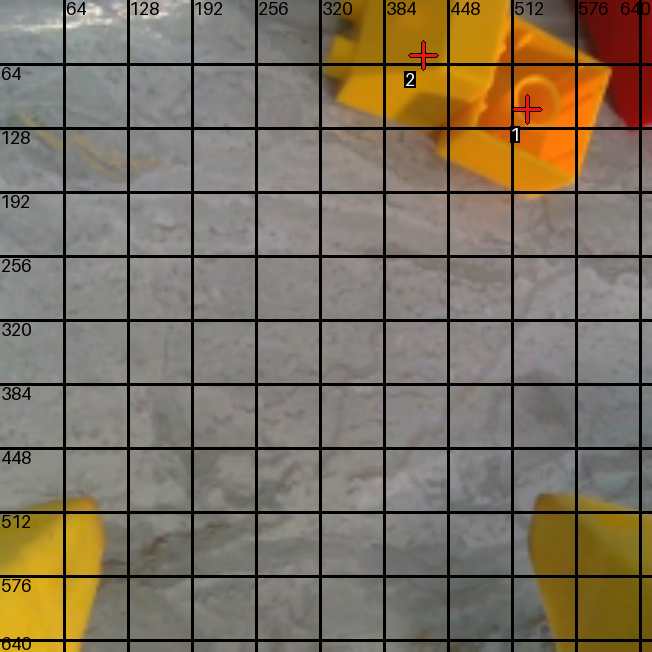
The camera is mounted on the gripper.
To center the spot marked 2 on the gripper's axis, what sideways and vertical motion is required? Move 2.4cm to the right and 7.5cm up to align with the spot marked 2.
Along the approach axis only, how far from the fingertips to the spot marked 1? Estimated 7.7cm.
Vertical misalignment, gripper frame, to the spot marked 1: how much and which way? Estimate: 6.4cm up.
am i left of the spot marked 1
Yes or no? Yes
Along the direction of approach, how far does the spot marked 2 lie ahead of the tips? Around 6.4cm forward.
